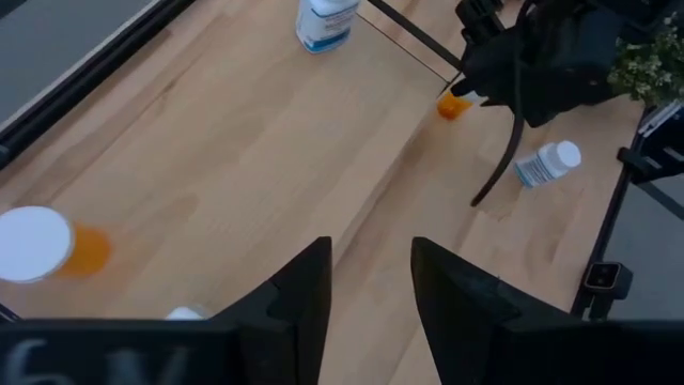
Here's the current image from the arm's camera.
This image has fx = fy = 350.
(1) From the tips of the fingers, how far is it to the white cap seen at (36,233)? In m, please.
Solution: ~0.219 metres
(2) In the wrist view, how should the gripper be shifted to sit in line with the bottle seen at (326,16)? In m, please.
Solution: left by 0.027 metres, up by 0.101 metres
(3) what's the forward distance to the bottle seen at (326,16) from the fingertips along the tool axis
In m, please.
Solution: ~0.248 metres
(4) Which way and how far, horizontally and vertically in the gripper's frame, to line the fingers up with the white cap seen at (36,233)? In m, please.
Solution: left by 0.197 metres, down by 0.037 metres
